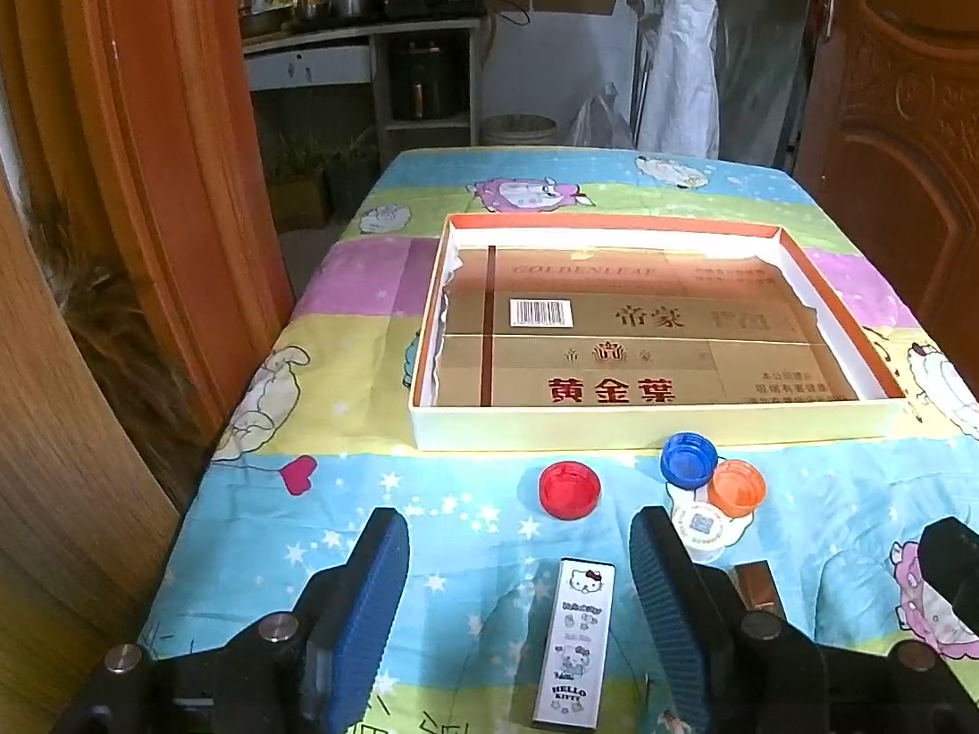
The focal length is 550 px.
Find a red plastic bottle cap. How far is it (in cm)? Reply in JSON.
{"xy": [569, 488], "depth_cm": 26.9}
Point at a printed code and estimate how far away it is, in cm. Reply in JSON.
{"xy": [703, 524], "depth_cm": 24.6}
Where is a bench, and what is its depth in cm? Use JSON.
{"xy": [841, 539], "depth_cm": 24.6}
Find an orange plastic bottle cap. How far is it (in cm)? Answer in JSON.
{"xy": [736, 486], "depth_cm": 26.5}
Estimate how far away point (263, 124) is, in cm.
168.7
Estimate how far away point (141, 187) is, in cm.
21.7
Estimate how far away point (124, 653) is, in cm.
6.2
